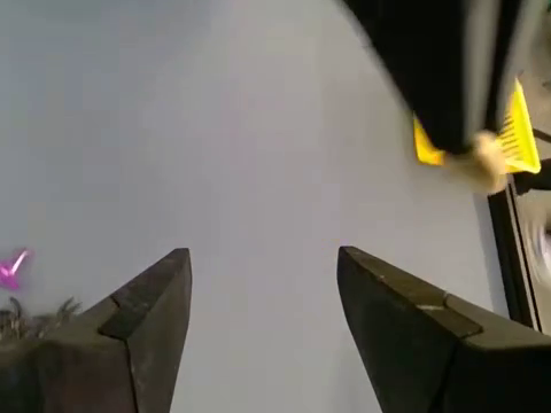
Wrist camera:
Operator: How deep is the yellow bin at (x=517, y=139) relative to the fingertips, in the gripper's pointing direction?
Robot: approx. 0.282 m
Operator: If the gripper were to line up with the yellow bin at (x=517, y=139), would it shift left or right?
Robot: right
